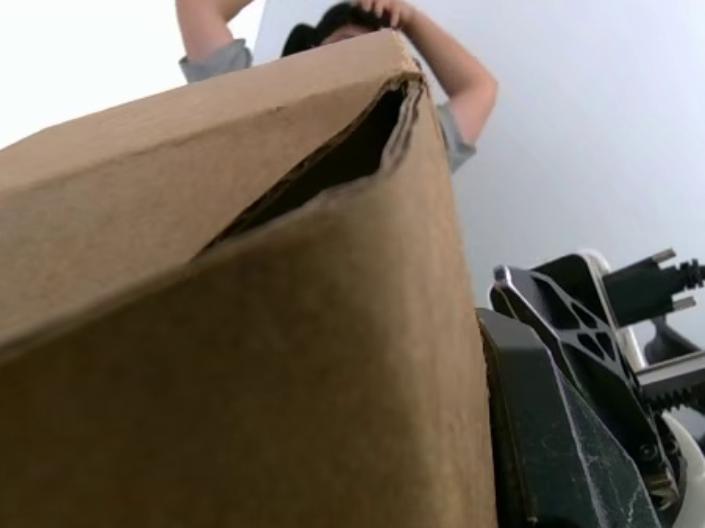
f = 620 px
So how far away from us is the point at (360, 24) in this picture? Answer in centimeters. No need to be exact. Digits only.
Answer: 99
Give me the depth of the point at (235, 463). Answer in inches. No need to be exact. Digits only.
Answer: 2
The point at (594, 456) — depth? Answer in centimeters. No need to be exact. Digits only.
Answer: 6
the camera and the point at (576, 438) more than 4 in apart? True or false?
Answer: false
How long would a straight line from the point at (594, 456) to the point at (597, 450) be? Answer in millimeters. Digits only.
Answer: 1
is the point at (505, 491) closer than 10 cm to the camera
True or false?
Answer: true
